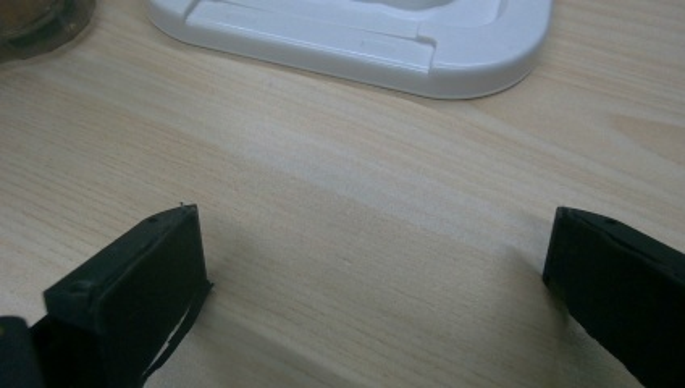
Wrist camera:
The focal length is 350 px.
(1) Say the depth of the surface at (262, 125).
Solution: 12.1 cm.
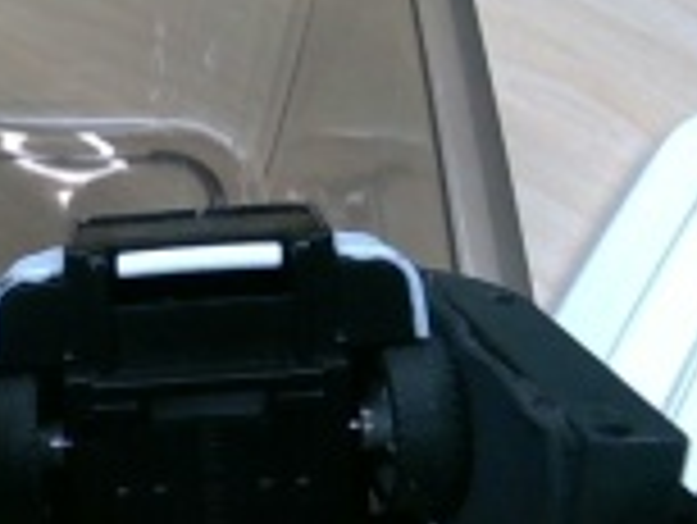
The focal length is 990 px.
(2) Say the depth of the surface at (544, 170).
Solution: 32.8 cm.
